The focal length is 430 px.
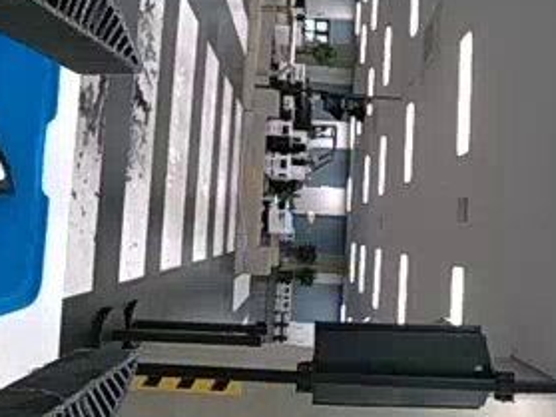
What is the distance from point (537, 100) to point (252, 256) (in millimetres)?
4982

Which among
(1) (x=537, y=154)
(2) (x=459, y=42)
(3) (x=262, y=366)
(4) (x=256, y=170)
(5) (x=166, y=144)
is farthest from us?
(4) (x=256, y=170)

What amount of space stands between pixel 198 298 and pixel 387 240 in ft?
13.954

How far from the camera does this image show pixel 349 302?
11801 millimetres

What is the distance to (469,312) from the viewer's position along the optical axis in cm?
385.5

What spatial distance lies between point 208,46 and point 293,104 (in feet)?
16.589

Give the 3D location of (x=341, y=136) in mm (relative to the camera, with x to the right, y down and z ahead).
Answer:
(1763, -1968, 11755)

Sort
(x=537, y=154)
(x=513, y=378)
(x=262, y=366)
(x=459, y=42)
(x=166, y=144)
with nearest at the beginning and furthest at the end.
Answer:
(x=513, y=378) → (x=262, y=366) → (x=537, y=154) → (x=166, y=144) → (x=459, y=42)

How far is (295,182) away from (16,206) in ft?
30.615

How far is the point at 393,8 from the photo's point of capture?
8078 mm

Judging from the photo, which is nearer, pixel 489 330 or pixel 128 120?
pixel 128 120

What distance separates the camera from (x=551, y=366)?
254.0cm

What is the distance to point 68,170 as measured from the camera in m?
0.658

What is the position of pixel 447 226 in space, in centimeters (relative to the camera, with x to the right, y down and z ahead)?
(182.5, 19.3, 452.7)

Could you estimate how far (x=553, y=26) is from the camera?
2707 mm

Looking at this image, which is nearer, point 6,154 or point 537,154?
point 6,154

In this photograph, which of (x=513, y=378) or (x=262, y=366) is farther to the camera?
(x=262, y=366)

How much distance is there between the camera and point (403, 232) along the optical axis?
644.9cm

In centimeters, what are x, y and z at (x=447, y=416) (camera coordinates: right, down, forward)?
(91.3, 111.8, 224.8)

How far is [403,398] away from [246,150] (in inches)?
218.59

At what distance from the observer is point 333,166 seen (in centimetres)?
1205.7

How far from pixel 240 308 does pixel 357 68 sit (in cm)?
749.8

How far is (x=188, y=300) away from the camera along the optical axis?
4068 millimetres
